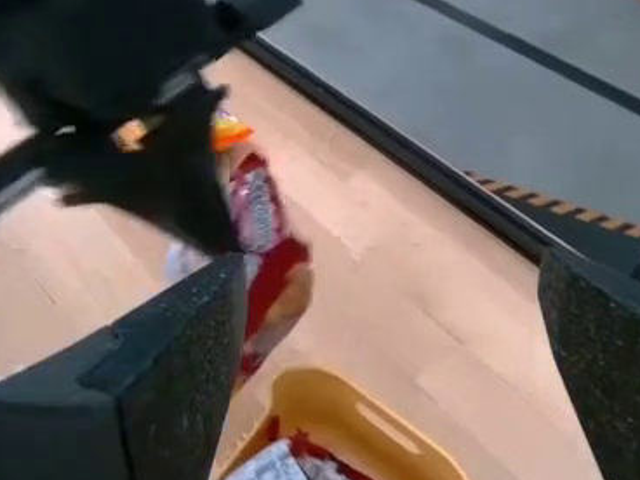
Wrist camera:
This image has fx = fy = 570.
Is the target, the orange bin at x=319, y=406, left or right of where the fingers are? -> left
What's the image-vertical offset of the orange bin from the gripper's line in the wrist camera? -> 216 millimeters down
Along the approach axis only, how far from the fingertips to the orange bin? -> 208 millimeters
